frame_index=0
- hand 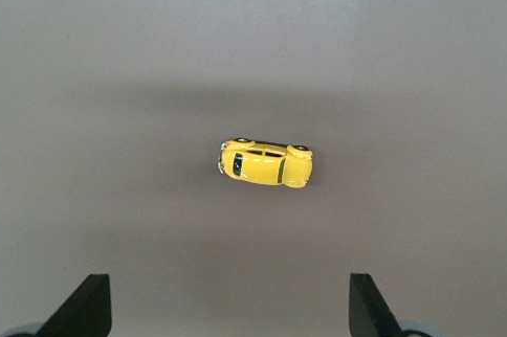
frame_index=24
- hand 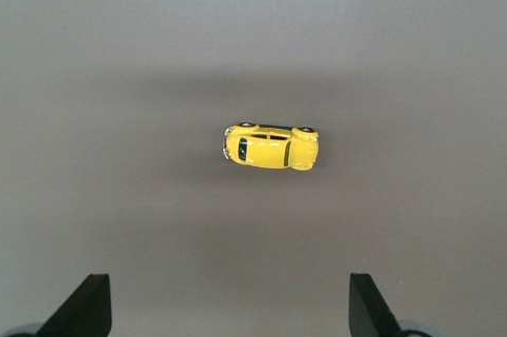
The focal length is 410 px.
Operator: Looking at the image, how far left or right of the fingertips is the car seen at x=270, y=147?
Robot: 1 in to the right
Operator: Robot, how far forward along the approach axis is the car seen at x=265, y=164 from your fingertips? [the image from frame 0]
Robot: approx. 11 in
